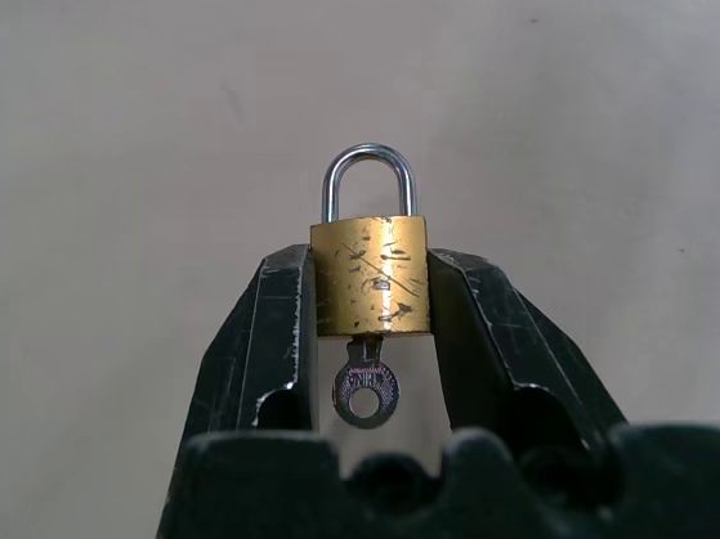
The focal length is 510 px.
From this vantage point, how far off is the padlock? Use millimeters. Return JSON.
Answer: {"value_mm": 92}
What does the padlock measure across? Use millimeters. Return JSON.
Answer: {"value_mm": 22}
